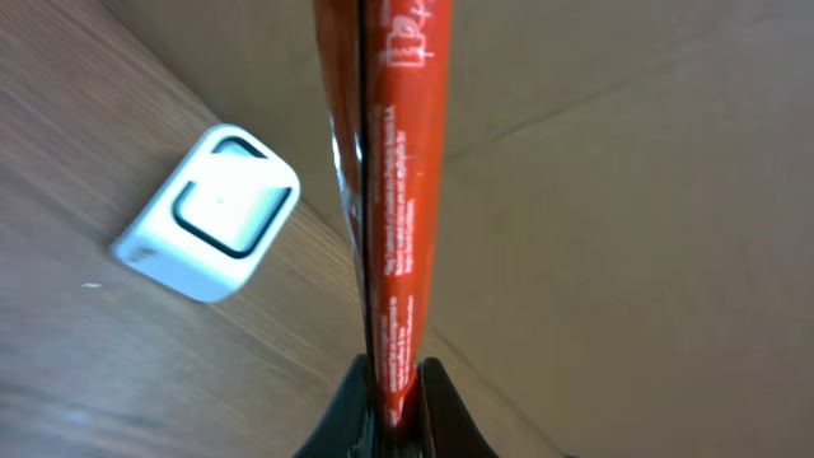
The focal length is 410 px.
<question>Report the longest visible dimension of the white barcode scanner. (in cm)</question>
<answer>Along its longest axis, the white barcode scanner measures 13.5 cm.</answer>
<question>What's the camera depth reading for the white barcode scanner, in cm?</question>
<answer>The distance between the lens and the white barcode scanner is 29.8 cm.</answer>
<question>Would you mind estimating how wide the white barcode scanner is, in cm?</question>
<answer>The true width of the white barcode scanner is 8.6 cm.</answer>
